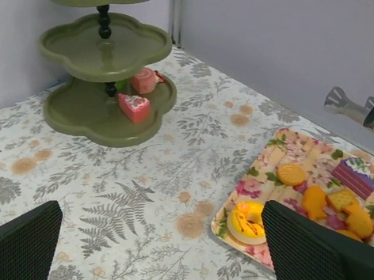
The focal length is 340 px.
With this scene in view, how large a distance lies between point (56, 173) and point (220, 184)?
285 millimetres

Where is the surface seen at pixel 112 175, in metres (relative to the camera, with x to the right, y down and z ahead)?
(-0.130, 0.062, 0.586)

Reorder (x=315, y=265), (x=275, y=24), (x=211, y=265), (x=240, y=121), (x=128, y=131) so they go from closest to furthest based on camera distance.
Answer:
(x=315, y=265), (x=211, y=265), (x=128, y=131), (x=240, y=121), (x=275, y=24)

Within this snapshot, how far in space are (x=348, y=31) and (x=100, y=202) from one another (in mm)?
559

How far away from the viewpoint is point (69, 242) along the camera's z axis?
0.484m

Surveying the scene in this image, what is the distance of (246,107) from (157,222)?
1.141ft

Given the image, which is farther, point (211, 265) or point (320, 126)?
point (320, 126)

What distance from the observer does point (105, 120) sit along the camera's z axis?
0.680 metres

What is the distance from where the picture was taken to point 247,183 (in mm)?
587

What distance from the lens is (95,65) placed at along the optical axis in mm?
567

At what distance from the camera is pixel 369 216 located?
1.758 ft

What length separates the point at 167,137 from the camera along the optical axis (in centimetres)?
66.6

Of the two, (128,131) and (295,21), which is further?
(295,21)

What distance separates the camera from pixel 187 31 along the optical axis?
952mm

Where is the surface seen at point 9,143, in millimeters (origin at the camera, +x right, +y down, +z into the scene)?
(-337, 7, 624)

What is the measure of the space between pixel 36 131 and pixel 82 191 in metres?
0.189

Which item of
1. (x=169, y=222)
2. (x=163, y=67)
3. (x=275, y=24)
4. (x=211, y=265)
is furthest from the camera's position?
(x=163, y=67)

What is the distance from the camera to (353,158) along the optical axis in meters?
0.597

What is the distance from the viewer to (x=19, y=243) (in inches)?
3.94

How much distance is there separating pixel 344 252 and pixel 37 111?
2.327 feet

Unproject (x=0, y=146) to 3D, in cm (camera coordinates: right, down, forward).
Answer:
(-35.1, 1.1, 61.8)

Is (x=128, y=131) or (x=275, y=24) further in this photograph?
(x=275, y=24)

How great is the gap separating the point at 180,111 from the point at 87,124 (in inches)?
7.62
